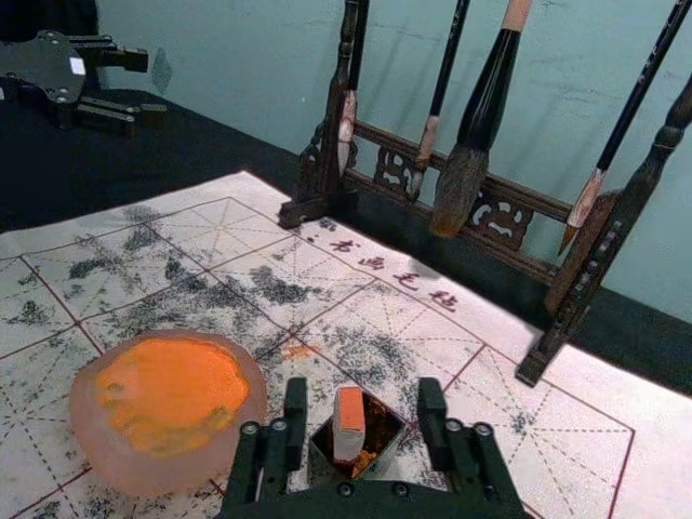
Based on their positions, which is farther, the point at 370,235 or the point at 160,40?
the point at 160,40

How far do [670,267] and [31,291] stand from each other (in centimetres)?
50.4

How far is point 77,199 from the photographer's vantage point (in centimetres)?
40.8

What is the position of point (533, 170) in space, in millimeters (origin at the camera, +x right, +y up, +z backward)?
(183, 86, -409)

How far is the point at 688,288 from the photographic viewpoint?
360 mm

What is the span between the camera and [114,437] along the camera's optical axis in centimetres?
19.9

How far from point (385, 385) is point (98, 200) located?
1.089ft

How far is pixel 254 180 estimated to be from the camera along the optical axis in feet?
1.641

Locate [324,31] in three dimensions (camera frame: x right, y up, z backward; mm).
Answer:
(-22, 271, -503)

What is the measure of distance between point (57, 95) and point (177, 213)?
0.148 meters

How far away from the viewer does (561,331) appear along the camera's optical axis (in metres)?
0.278

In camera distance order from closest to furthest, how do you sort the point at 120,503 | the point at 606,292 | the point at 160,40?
the point at 120,503, the point at 606,292, the point at 160,40

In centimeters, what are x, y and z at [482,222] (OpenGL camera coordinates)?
(10.6, 2.8, -32.3)

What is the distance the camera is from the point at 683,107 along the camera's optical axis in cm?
21.9

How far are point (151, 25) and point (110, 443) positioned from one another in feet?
2.398

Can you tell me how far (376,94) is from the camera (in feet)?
1.602

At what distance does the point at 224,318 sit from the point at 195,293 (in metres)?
0.035

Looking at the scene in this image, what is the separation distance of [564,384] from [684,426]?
72mm

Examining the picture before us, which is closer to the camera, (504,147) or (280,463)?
(280,463)

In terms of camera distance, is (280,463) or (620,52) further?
(620,52)

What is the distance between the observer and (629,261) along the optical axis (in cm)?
38.1

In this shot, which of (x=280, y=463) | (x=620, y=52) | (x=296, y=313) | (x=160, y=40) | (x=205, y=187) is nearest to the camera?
(x=280, y=463)

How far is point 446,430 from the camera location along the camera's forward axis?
5.52 inches
